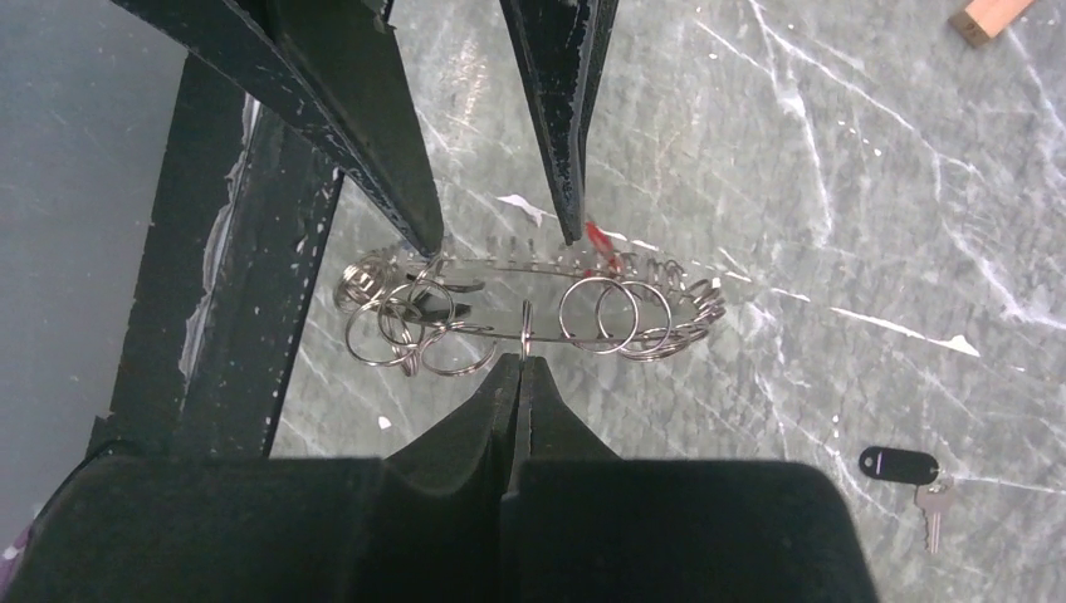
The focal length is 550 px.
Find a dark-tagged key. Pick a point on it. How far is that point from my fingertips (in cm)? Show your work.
Where the fingertips would meet: at (521, 367), depth ~ 14.9 cm
Dark-tagged key: at (898, 465), depth ~ 35.8 cm
Ahead = object depth - fingertip depth = 35.8 - 14.9 = 20.9 cm
Right of the fingertips ~ 24.2 cm
Down from the fingertips ~ 9.2 cm
Total distance = sqrt(ahead**2 + right**2 + down**2) = sqrt(20.9**2 + 24.2**2 + 9.2**2) = 33.3 cm
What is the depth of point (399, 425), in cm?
38.0
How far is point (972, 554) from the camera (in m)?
0.37
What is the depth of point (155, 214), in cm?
36.8
